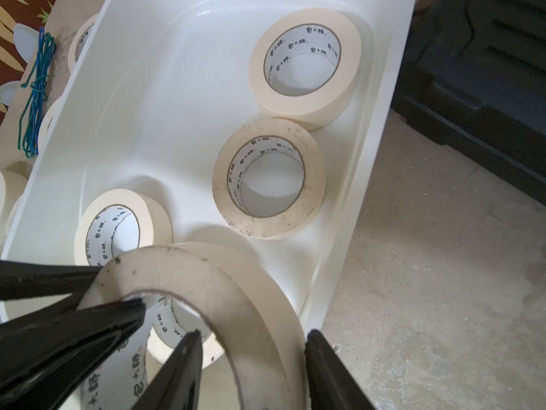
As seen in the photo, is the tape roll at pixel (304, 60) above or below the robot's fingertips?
above
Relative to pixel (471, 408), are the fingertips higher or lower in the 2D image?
higher
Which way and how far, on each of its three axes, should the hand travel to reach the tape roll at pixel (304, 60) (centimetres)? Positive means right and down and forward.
[6.3, -11.1, 27.1]
